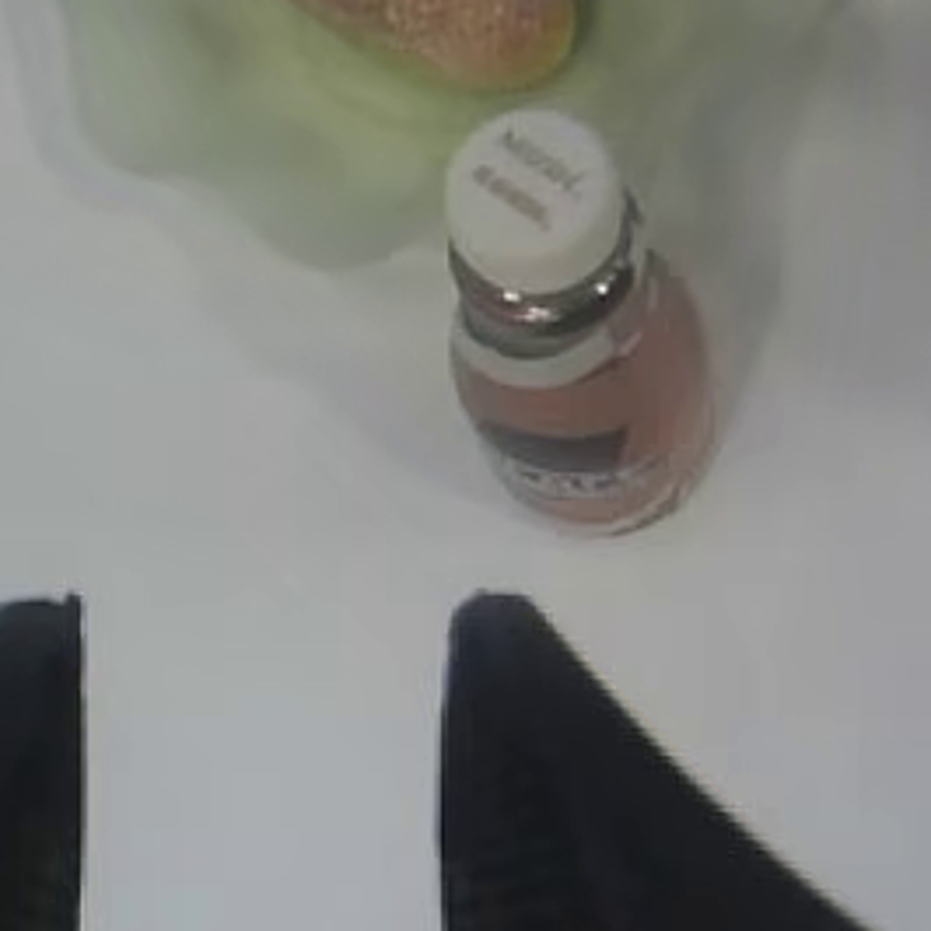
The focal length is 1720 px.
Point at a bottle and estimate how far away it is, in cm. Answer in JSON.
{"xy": [579, 344], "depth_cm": 34.3}
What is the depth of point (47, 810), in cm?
9.9
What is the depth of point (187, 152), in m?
0.47
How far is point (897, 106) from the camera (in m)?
0.47
